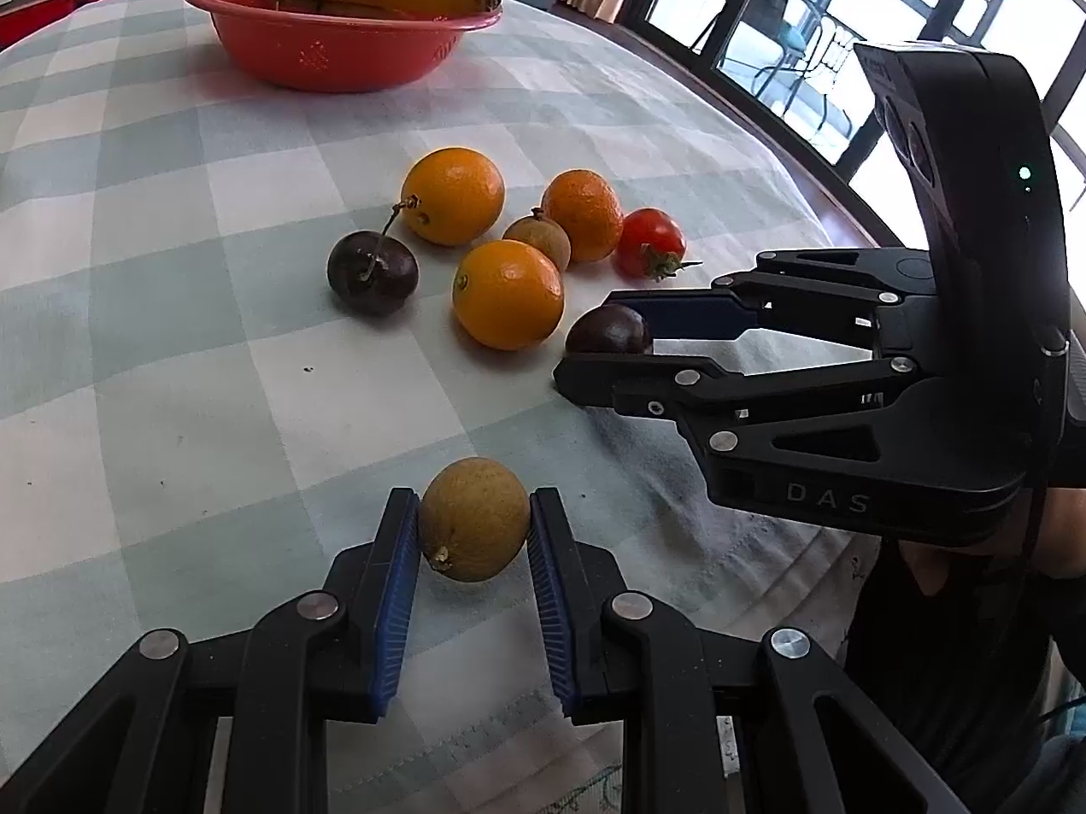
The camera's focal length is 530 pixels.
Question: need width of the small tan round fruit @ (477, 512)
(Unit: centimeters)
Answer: 2.4 cm

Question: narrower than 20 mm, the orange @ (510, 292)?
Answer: nope

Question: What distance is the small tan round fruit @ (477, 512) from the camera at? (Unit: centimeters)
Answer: 10.7 cm

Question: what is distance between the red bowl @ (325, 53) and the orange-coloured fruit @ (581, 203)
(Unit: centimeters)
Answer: 15.2 cm

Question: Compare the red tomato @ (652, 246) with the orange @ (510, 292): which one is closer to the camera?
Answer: the orange

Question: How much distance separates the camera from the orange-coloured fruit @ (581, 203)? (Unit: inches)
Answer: 7.8 in

